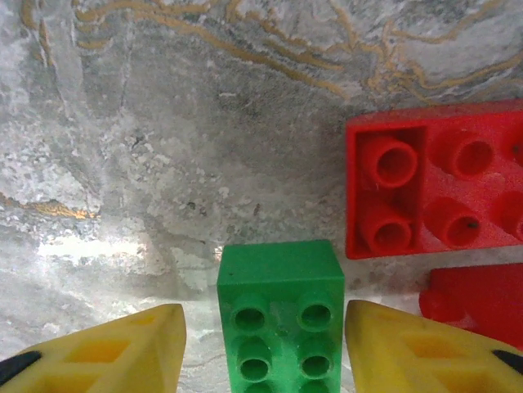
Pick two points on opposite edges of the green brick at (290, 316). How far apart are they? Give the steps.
Actual size ≈ 3.1 cm
Endpoints: (221, 316), (342, 316)
Size in the image = 342 - 221 = 121 px
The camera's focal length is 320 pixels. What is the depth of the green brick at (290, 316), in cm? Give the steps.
Distance from the camera = focal length * actual size / size in the image = 320 * 3.1 / 121 = 8.2 cm
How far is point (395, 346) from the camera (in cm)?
6.5
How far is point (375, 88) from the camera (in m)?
0.08
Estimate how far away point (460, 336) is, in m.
0.07
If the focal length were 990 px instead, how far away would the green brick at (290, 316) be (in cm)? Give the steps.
Distance from the camera = focal length * actual size / size in the image = 990 * 3.1 / 121 = 25.4 cm
